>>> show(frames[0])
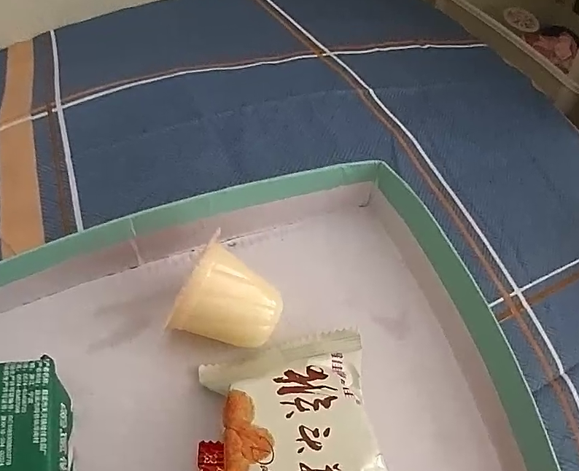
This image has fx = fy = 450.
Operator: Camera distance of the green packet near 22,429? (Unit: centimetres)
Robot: 12.2 cm
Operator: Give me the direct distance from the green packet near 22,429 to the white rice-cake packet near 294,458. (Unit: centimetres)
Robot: 9.4 cm
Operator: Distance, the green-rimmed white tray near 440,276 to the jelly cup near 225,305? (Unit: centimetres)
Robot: 9.6 cm
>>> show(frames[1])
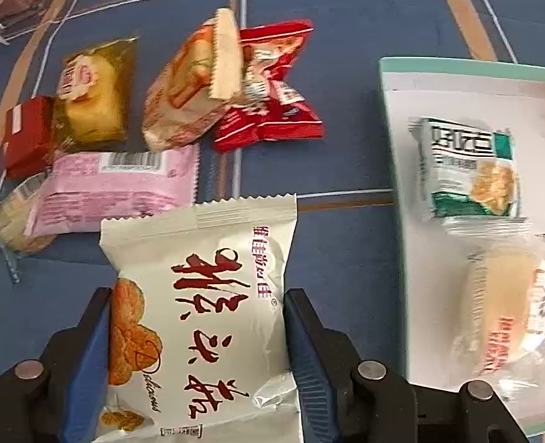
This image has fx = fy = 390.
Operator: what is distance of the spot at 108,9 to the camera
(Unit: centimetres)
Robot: 31.8 cm
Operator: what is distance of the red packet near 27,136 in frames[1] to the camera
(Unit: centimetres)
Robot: 24.2 cm
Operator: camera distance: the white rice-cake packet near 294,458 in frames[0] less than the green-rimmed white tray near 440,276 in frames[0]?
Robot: Yes
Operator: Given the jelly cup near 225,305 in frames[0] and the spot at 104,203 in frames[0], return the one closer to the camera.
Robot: The jelly cup near 225,305 in frames[0]
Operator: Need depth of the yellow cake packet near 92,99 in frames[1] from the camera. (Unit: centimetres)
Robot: 23.1 cm
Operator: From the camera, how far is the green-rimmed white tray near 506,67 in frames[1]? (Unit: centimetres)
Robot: 22.2 cm
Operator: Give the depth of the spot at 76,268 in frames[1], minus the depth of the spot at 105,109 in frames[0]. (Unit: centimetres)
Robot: -4.5 cm
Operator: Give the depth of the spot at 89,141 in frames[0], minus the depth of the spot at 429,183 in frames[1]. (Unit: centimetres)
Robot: 5.0 cm
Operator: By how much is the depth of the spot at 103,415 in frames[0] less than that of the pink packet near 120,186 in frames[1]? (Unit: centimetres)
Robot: 5.0 cm
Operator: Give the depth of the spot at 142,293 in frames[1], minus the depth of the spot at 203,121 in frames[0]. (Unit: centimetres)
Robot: -16.3 cm
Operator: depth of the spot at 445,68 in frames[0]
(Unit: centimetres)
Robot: 34.1 cm
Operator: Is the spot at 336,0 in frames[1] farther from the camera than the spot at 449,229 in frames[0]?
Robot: Yes
